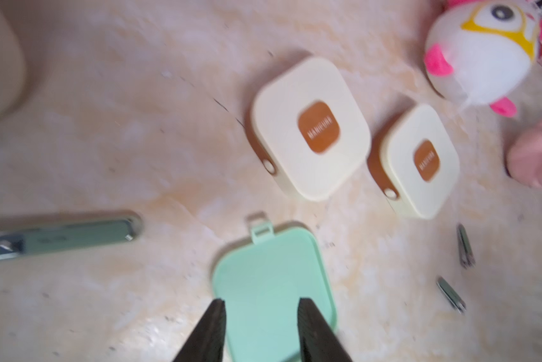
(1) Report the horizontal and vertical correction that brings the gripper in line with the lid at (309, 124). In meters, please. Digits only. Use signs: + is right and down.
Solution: 0.044, -0.050
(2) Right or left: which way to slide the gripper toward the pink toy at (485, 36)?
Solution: right
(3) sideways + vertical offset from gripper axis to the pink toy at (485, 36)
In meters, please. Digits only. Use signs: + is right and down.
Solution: 0.238, -0.121
